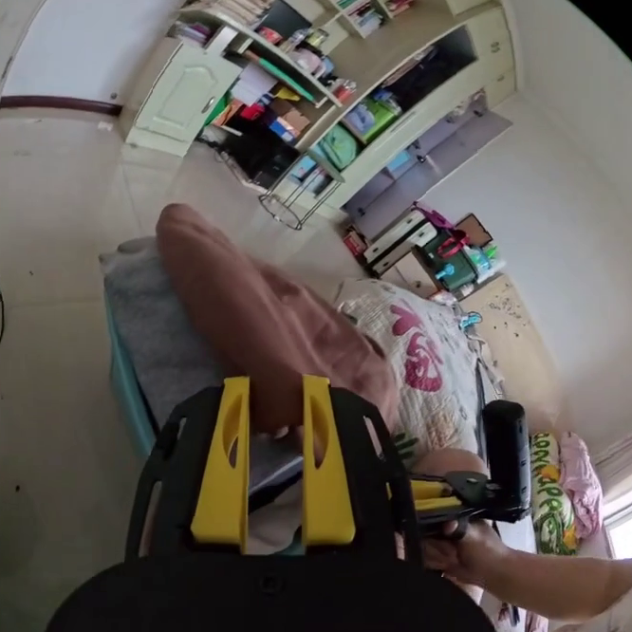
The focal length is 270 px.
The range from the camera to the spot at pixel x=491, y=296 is 277 cm.
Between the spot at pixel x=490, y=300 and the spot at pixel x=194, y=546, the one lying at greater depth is the spot at pixel x=490, y=300.
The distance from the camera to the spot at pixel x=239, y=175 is 256 cm.
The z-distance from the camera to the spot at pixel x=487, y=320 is 278 cm.
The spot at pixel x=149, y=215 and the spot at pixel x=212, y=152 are 175 cm apart.
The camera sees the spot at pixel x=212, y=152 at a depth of 262 cm.
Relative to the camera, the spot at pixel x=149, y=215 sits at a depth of 138 cm.
